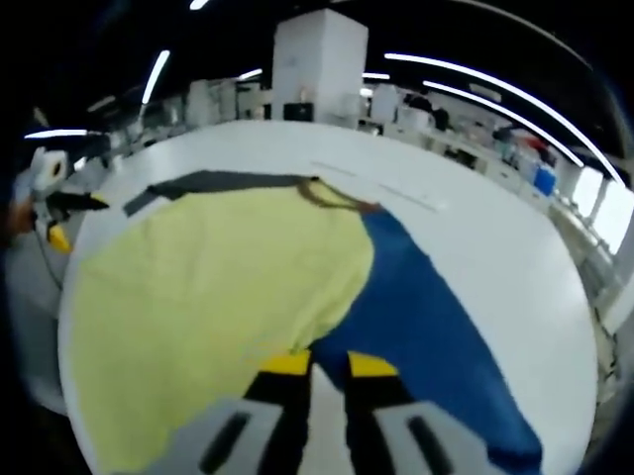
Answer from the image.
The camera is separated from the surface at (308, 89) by 208.6 cm.
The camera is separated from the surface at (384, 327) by 14.2 cm.
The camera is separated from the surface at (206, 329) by 13.3 cm.
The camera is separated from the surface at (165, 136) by 352.0 cm.
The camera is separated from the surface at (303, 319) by 14.7 cm.
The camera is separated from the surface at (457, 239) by 24.8 cm.
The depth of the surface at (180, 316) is 13.7 cm.
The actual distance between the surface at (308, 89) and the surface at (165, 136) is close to 426.6 cm.
